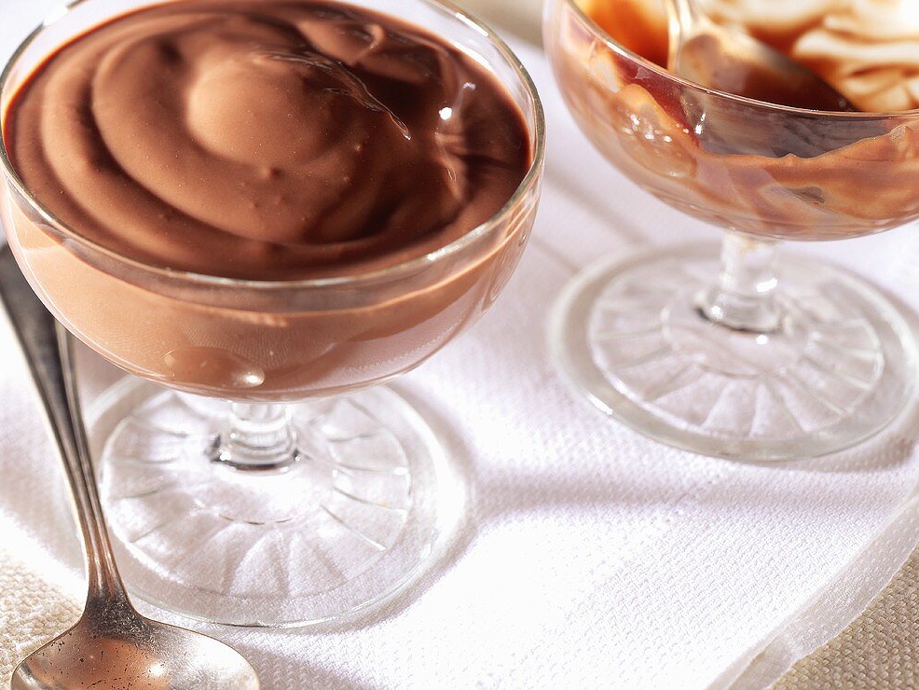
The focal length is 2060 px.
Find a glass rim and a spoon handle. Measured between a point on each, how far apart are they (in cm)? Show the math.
Glass rim: at (284, 282), depth ≈ 30.4 cm
Spoon handle: at (61, 414), depth ≈ 37.3 cm
Difference in the image plane ≈ 5.1 cm
Depth difference = 37.3 − 30.4 = 6.9 cm
Distance = √(difference in the image plane² + depth difference²) = √(5.1² + 6.9²) = 8.6 cm
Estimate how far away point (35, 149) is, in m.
0.325
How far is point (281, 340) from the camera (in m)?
0.312
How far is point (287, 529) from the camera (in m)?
0.367
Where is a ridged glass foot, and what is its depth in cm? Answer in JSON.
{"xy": [729, 368], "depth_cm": 40.9}
